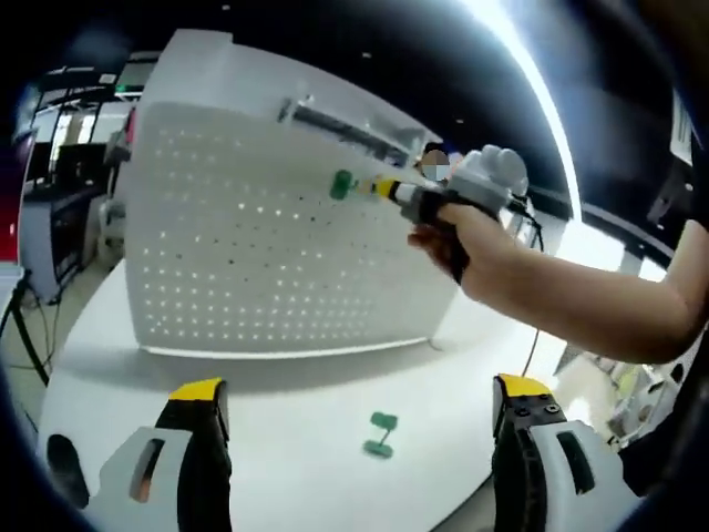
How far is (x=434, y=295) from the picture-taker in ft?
1.84

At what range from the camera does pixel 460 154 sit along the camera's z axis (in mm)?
3679

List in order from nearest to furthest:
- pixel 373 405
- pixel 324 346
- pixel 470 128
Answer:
pixel 373 405 → pixel 324 346 → pixel 470 128

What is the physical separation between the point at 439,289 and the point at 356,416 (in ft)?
1.20

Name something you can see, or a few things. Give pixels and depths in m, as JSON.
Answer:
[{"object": "white perforated mounting plate", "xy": [266, 245], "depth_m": 0.307}, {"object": "green hook", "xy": [341, 184], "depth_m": 0.323}]

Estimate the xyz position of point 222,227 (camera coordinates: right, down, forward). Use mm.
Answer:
(-176, -56, 265)

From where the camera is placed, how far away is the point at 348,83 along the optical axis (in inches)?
91.95

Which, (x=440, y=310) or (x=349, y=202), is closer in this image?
(x=349, y=202)

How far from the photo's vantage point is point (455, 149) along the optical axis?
11.630 ft

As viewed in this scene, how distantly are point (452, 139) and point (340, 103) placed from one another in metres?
1.99

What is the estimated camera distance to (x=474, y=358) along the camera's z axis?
0.61 metres

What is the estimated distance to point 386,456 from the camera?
262mm

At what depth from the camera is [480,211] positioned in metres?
0.20

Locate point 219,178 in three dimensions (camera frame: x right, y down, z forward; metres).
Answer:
(-0.170, -0.113, 0.238)

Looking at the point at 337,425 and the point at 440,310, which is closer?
the point at 337,425

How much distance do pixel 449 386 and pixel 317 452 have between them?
1.114 ft

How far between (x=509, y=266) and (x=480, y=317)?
3.136 feet

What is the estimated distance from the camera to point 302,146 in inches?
10.73
